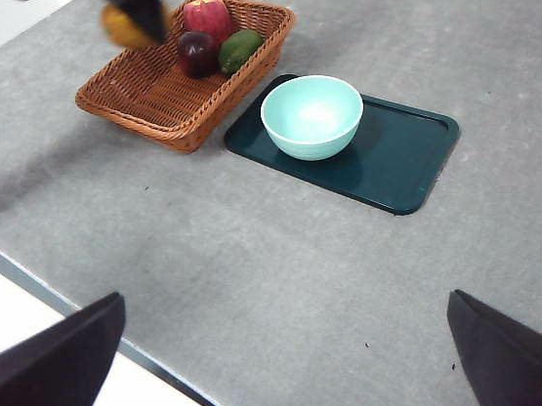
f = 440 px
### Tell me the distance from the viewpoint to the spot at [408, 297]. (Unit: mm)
419 millimetres

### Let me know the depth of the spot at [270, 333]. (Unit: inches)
16.4 inches

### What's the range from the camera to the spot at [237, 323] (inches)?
16.8 inches

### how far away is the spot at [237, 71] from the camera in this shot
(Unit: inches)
22.7 inches

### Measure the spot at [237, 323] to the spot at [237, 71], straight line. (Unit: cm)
32.6 centimetres

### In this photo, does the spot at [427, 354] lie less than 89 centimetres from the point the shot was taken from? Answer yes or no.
yes

